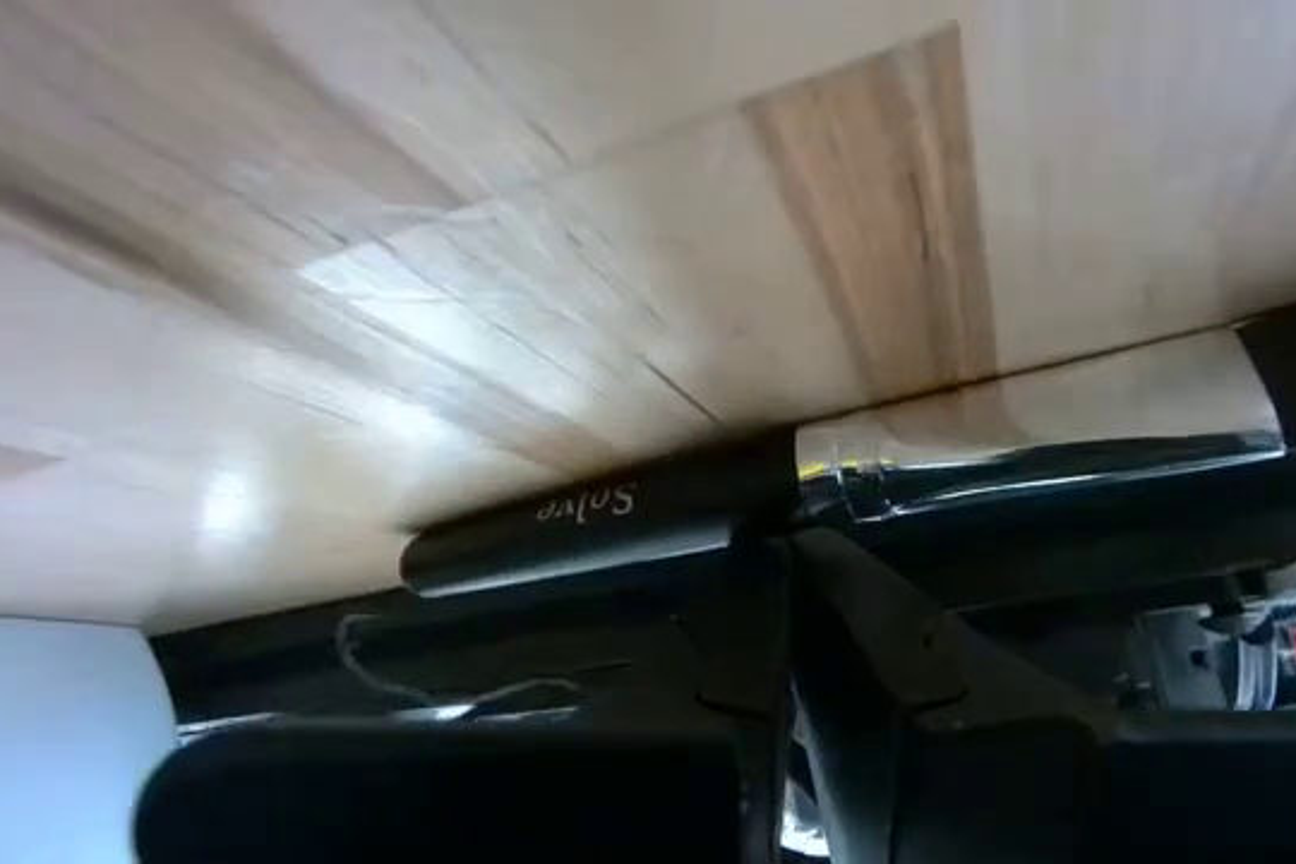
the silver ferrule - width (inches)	0.5
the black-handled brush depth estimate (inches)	4.0
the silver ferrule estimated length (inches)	2.0
